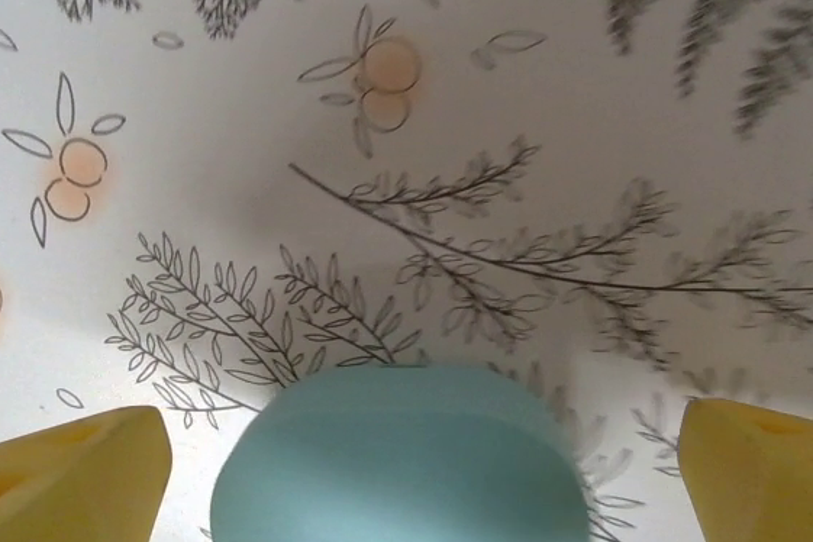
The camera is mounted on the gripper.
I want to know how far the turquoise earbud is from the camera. approx. 8.4 cm
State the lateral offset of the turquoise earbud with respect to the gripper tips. 0.8 cm to the left
